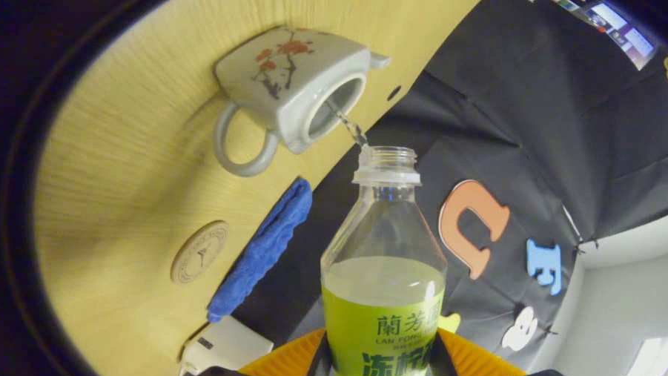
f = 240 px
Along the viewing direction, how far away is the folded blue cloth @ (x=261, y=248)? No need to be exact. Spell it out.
thirty-six centimetres
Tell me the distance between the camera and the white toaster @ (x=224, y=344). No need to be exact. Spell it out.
thirty-seven centimetres
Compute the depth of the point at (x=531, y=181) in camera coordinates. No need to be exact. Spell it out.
eighty-nine centimetres
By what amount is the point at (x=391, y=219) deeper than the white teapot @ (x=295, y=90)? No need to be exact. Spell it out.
three centimetres
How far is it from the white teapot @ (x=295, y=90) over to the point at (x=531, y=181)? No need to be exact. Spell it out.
one hundred twenty-eight centimetres
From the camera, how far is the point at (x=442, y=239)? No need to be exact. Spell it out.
seventy centimetres
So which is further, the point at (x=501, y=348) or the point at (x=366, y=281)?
the point at (x=501, y=348)
